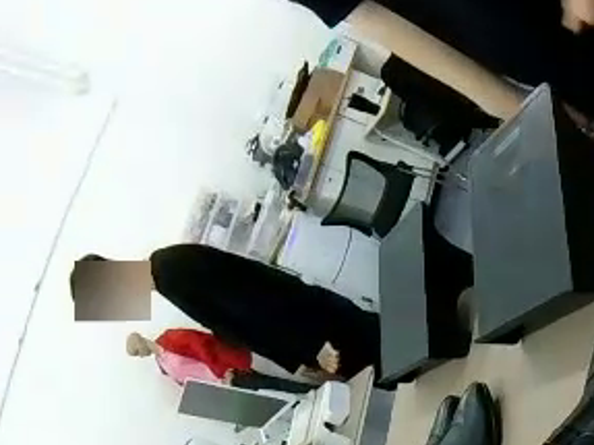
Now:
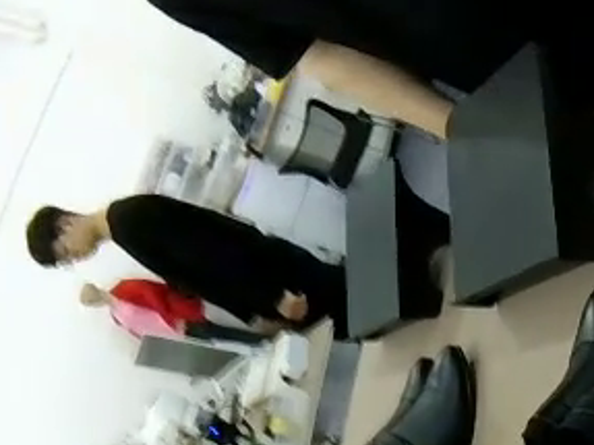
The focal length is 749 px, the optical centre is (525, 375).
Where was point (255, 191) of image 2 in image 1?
[299, 243]
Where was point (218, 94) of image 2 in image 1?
[261, 146]
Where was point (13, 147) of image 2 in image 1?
[58, 199]
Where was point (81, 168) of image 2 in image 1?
[127, 217]
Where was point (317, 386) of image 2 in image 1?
[357, 432]
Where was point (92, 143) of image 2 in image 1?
[137, 195]
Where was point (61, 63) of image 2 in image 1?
[104, 116]
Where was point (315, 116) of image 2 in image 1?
[356, 169]
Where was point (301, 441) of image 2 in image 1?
out of view
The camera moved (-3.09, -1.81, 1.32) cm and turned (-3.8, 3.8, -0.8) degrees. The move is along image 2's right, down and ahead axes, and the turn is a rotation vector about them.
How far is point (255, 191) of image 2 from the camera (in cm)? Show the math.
In image 1: (299, 243)
Lens distortion: too large to triangulate
Depth ≈ 407.7 cm
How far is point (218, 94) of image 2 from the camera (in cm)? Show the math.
In image 1: (261, 146)
Lens distortion: too large to triangulate
Depth ≈ 502.8 cm
